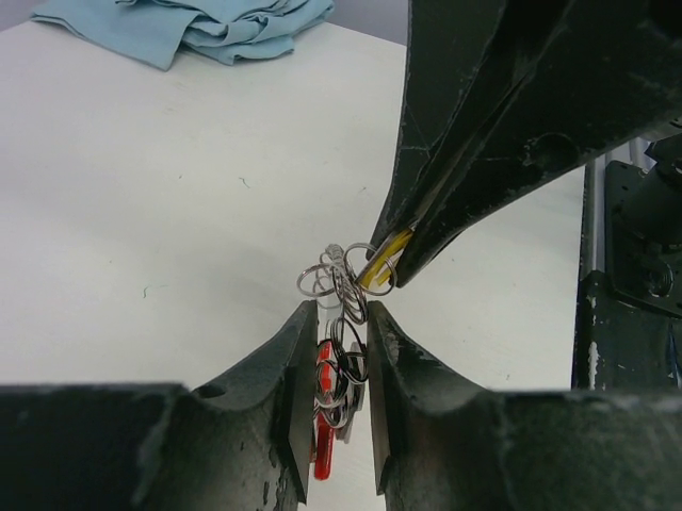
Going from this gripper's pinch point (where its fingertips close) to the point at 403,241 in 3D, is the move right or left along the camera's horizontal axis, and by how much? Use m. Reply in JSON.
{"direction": "right", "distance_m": 0.018}

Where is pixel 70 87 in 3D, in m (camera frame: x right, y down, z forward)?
(-0.299, -0.180, 0.444)

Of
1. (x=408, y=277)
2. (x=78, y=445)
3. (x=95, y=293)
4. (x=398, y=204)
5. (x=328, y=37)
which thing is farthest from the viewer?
(x=328, y=37)

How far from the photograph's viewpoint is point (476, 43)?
0.065 m

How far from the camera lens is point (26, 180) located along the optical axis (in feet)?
1.160

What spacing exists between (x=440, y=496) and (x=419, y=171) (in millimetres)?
70

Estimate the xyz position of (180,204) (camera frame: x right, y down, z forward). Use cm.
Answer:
(-14.4, -4.3, 35.6)

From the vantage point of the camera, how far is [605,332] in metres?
0.321

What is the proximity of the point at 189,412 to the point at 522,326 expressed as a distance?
32.5 cm

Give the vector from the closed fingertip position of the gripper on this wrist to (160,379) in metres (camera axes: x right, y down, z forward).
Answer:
(-0.116, 0.060, 0.113)

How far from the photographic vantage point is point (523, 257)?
36.6 cm

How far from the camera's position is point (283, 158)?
41.2 cm

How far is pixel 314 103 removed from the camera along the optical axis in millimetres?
478

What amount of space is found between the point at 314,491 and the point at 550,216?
324mm

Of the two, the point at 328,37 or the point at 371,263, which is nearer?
the point at 371,263

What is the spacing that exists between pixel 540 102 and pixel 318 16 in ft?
2.090

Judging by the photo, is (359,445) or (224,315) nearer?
(359,445)

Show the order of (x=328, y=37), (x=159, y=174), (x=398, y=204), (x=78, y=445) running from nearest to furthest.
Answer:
(x=78, y=445) → (x=398, y=204) → (x=159, y=174) → (x=328, y=37)

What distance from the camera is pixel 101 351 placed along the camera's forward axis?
26.9 centimetres

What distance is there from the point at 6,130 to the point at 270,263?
0.976 feet

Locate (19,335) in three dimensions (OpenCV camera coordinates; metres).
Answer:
(-0.215, 0.053, 0.269)

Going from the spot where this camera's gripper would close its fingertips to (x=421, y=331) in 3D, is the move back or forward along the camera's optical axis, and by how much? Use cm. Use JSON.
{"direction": "forward", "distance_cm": 15.7}

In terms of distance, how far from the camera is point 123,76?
18.51 inches

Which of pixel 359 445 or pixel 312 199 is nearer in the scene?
pixel 359 445

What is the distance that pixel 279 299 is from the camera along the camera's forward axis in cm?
30.9

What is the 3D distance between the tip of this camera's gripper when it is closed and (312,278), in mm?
178

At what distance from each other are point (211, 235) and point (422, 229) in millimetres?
266
